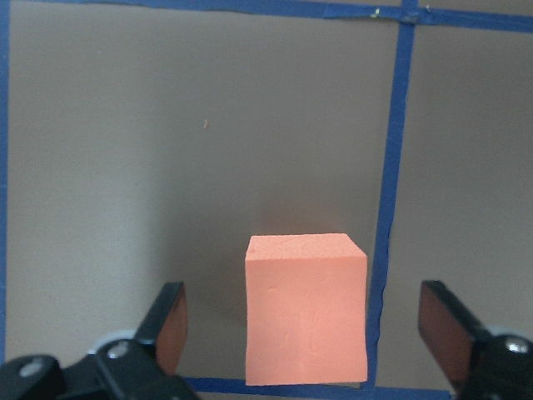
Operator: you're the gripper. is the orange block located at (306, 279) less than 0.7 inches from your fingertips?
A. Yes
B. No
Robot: B
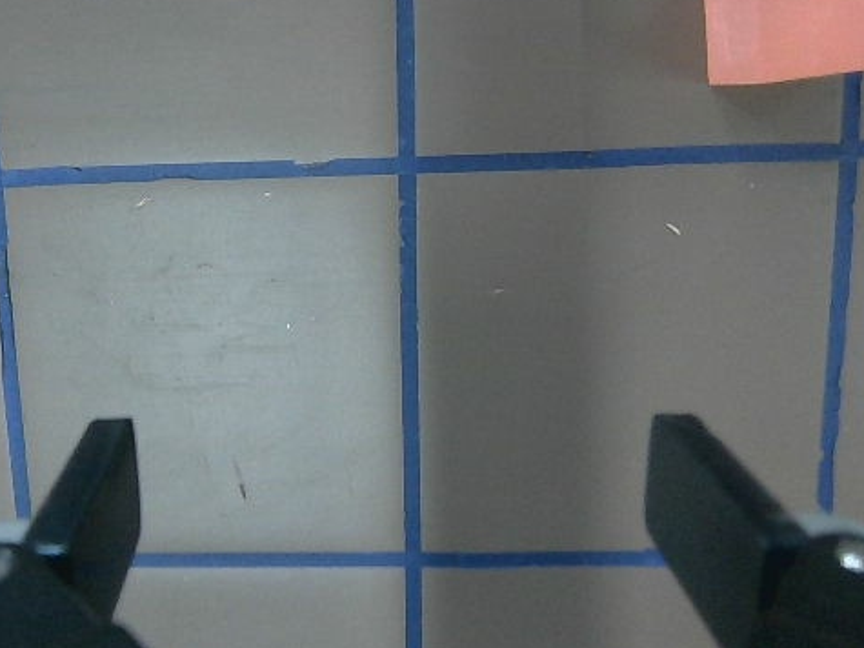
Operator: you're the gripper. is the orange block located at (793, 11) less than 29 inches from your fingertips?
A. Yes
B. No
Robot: A
